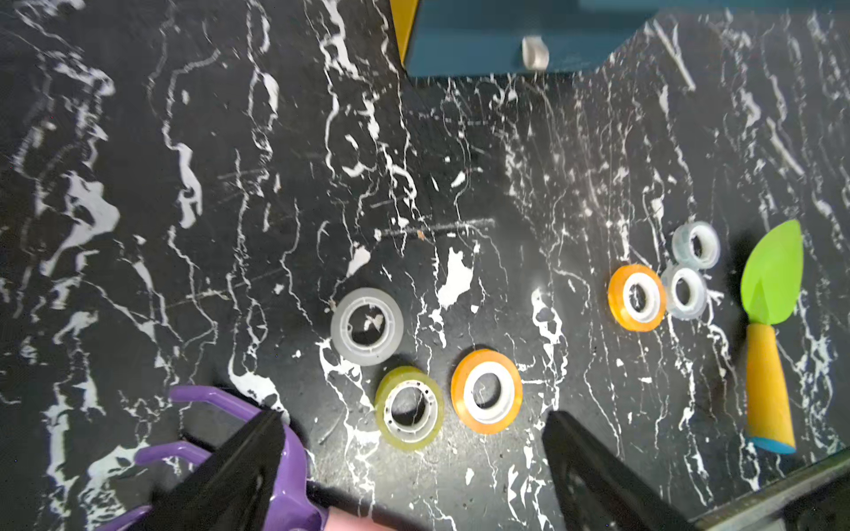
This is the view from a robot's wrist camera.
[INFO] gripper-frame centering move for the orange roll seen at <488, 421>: right: 52 millimeters, then down: 105 millimeters
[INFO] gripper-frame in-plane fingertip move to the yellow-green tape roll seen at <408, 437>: left: 5 millimeters, then down: 95 millimeters
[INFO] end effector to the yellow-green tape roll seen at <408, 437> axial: 60 millimeters
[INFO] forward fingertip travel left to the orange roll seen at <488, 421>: 78 millimeters
